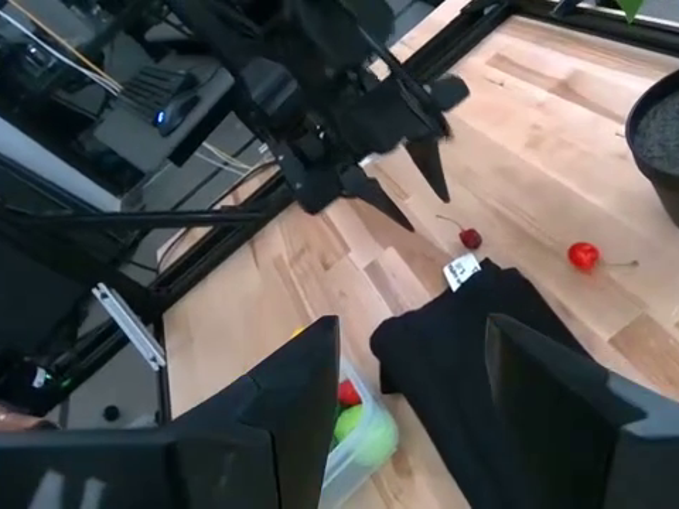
The brighter red berry located at x=582, y=255 and point x=634, y=400 are 36.6 cm apart.
The brighter red berry located at x=582, y=255 lies at roughly 38.4 cm from the camera.
Of point x=314, y=458 and point x=139, y=113, the one nearer the lens is point x=314, y=458.
The distance from the camera to point x=634, y=400 is 6.1 cm.
The z-distance from the camera to point x=651, y=23 is 49.5 cm.
Point x=664, y=313 appears at a camera distance of 33.5 cm.
